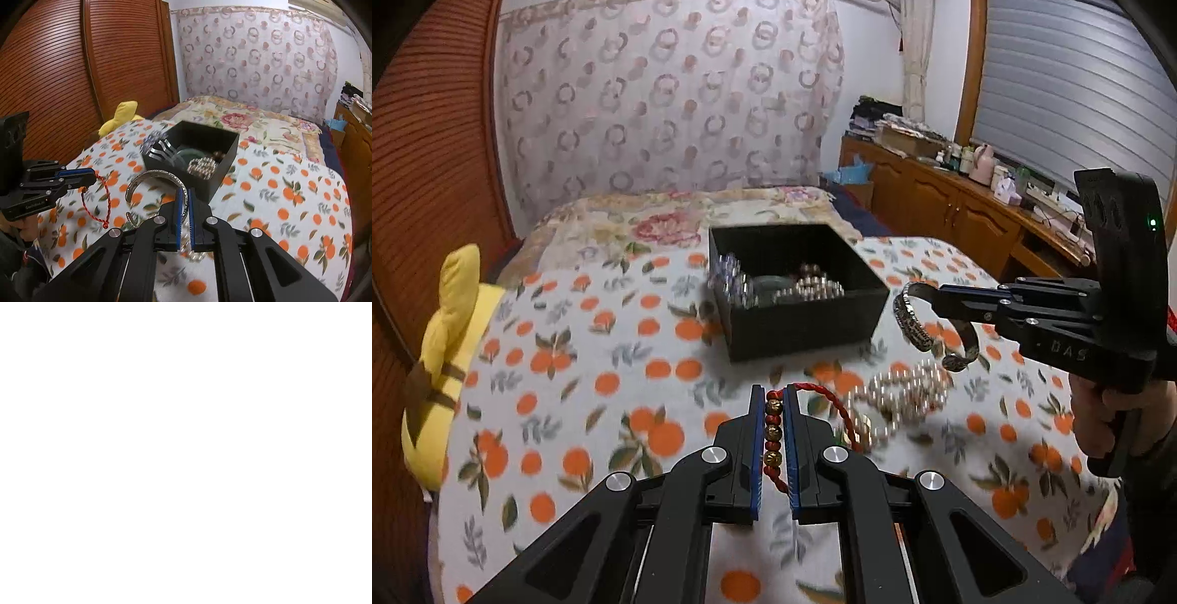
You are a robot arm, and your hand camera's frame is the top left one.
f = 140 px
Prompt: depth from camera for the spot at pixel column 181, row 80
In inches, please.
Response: 83.1 in

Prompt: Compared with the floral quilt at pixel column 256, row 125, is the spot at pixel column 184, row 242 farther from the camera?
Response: nope

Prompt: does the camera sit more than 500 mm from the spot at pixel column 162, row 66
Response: yep

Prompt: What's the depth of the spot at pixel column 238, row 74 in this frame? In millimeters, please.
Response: 1648 mm

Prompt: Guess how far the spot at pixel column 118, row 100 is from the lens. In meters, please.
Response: 0.845 m

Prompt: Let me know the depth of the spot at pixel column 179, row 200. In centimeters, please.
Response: 10.1 cm

